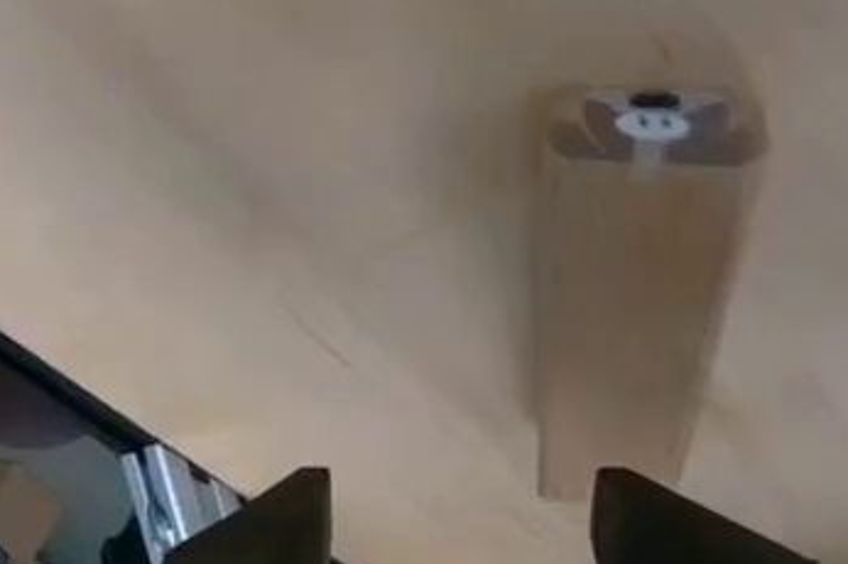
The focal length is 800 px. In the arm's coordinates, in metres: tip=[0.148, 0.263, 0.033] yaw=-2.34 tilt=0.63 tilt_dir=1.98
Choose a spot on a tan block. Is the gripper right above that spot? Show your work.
Tan block: at (636, 280)
Spot straight below the gripper: (518, 305)
Offset right in the picture ≈ 0.014 m
Offset up in the picture ≈ 0.018 m
Picture right, in the arm's axes = (cos(yaw), sin(yaw)) = (cos(-2.34), sin(-2.34)) = (-0.696, -0.718)
Picture up, in the arm's axes = (-sin(yaw), cos(yaw)) = (0.718, -0.696)
Move = offset right × picture right + offset up × picture up = 0.014 × (-0.696, -0.718) + 0.018 × (0.718, -0.696) = (0.003, -0.023) m
New position = tip + move = (0.148, 0.263) + (0.003, -0.023) = (0.151, 0.240) m
Length of the move = √(0.003² + (-0.023)²) = 0.023 m
Lined up (within 0.02 m)? 0.023 ≥ 0.02, so no
